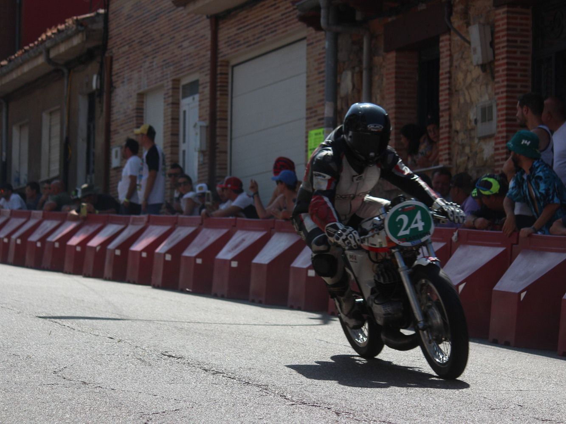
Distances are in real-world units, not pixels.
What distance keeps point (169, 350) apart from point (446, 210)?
2.12 metres

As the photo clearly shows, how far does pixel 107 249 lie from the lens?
625 inches

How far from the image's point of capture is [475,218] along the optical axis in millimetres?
10219

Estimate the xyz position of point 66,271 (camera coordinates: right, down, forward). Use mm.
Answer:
(-3693, 1023, 17265)

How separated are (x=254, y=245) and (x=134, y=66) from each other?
13411 mm

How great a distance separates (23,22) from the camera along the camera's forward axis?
3752cm

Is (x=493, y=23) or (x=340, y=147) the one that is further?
(x=493, y=23)

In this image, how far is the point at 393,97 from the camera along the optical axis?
16.0 meters

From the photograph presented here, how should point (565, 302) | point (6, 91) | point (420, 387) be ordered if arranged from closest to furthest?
1. point (420, 387)
2. point (565, 302)
3. point (6, 91)

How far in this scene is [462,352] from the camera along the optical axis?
19.3 ft

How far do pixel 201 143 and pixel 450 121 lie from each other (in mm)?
7965

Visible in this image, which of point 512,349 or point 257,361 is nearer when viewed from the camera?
point 257,361

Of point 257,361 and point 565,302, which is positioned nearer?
point 257,361

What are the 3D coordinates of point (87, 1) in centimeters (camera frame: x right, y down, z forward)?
(-662, -715, 3431)

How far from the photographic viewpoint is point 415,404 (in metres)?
5.30

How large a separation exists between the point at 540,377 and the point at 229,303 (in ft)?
18.5

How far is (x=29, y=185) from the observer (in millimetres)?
23862

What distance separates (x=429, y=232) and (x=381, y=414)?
1.53 meters

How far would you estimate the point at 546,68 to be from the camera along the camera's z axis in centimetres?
1339

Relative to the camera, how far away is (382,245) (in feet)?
20.7

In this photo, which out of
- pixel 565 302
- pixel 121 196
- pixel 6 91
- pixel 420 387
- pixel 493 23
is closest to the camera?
pixel 420 387

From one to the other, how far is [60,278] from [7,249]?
18.1ft

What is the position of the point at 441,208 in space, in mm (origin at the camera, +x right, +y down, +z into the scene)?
(1041, -24, 6628)
